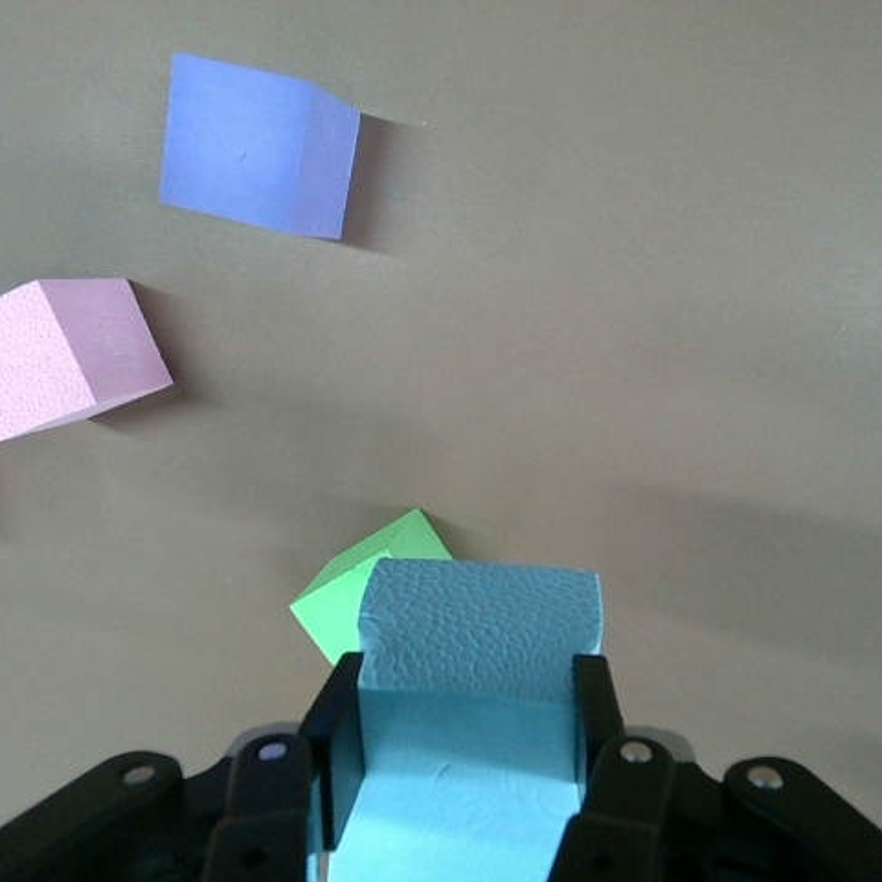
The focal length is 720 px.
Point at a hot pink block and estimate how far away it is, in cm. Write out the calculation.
Position in the image: (59, 350)
Edge pixels: (23, 285), (82, 418)
Apparent span = √((82 - 23)² + (418 - 285)²) = 145 px
Physical span ≈ 6.3 cm
Distance = focal length · physical span / apparent span = 720 · 6.3 / 145 = 31.3 cm
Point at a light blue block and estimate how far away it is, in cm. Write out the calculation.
Position in the image: (260, 146)
Edge pixels: (168, 129), (352, 166)
Apparent span = √((352 - 168)² + (166 - 129)²) = 188 px
Physical span ≈ 7.9 cm
Distance = focal length · physical span / apparent span = 720 · 7.9 / 188 = 30.3 cm
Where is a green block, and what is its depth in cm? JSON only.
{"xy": [324, 607], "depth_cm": 33.8}
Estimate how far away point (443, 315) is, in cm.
35.8
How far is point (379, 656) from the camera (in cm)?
14.7
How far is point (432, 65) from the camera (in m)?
0.330
